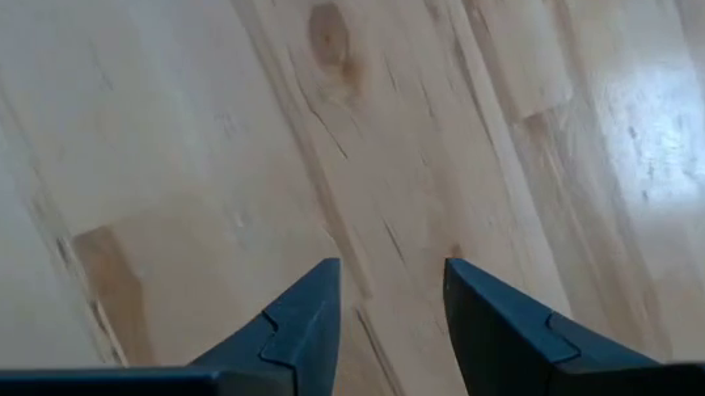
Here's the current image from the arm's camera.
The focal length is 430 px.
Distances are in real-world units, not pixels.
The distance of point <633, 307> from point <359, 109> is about seventeen centimetres.
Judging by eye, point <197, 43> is fifteen centimetres from the camera.
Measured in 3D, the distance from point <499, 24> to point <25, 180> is twenty centimetres.
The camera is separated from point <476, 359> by eight centimetres.
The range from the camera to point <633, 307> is twenty-two centimetres.
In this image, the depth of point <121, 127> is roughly fifteen centimetres.
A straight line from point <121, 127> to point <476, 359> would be thirteen centimetres long.
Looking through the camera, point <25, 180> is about fourteen centimetres away.
